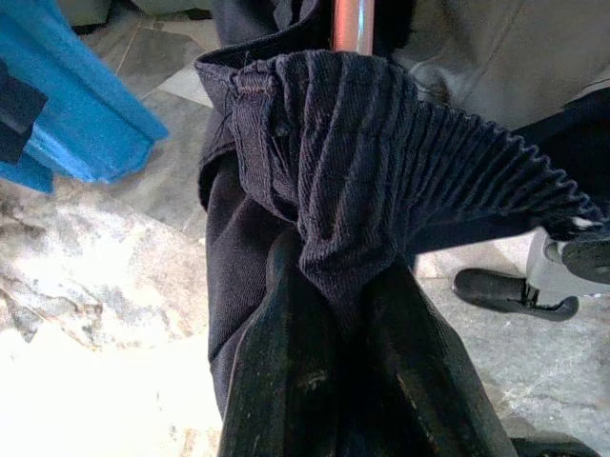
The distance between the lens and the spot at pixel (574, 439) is 57.2 centimetres.
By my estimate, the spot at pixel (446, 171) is 8.2 centimetres from the camera.
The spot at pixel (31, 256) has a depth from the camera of 89.8 centimetres.
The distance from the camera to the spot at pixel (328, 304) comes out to 6.4 centimetres.
